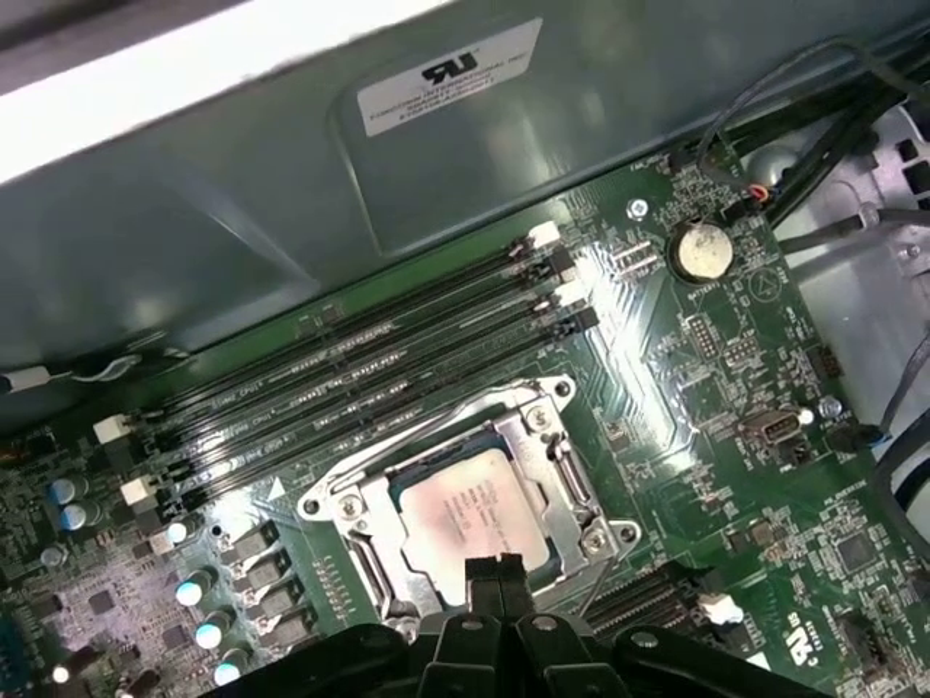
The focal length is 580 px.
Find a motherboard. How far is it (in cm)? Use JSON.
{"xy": [592, 388], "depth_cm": 20.3}
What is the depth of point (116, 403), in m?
0.19
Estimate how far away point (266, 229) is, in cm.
12.0
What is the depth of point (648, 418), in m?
0.20
